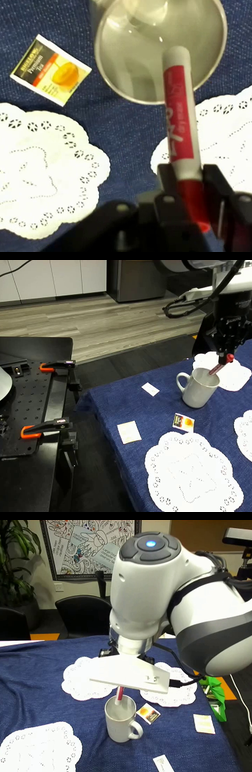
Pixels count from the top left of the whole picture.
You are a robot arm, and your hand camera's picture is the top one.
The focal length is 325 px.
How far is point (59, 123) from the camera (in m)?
0.375
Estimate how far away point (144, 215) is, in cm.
12.6
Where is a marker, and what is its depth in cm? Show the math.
Pixel: (180, 113)
Opposite edges: (168, 142), (197, 138)
Span in pixels = sqrt((197 - 168)**2 + (142 - 138)**2) = 29 px
True span ~ 1.5 cm
Depth = focal length * true span / span in pixels = 325 * 1.5 / 29 = 16.8 cm
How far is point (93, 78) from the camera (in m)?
0.352
